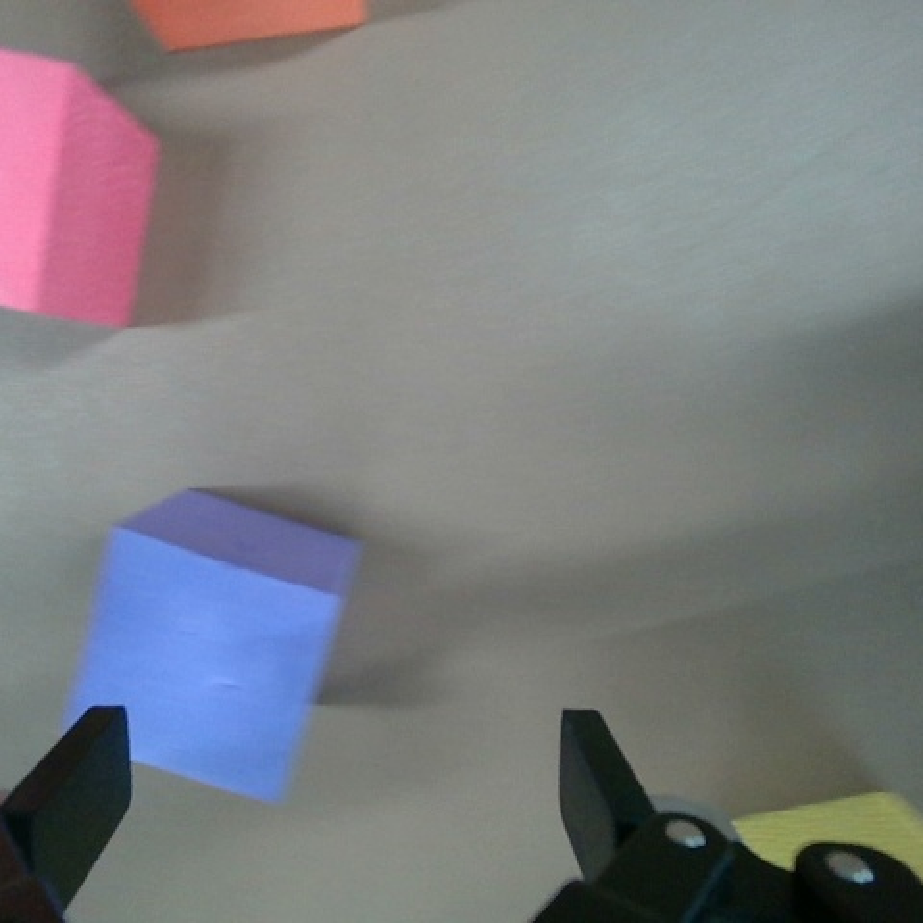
Q: Poking the yellow block @ <877, 822> so it moves away from the image's vertical centre line: right or left side?
A: Left
Q: If you stood in front of the camera looking at it, would the yellow block @ <877, 822> be on your left?
A: Yes
Q: If the camera turned toward the purple block @ <220, 600> and badly overshot, from which edge of the view would the purple block @ <220, 600> leave, left or right?
A: Right
Q: If the photo were rotated 90 degrees clockwise, which would be further left: the purple block @ <220, 600> or the yellow block @ <877, 822>?
A: The yellow block
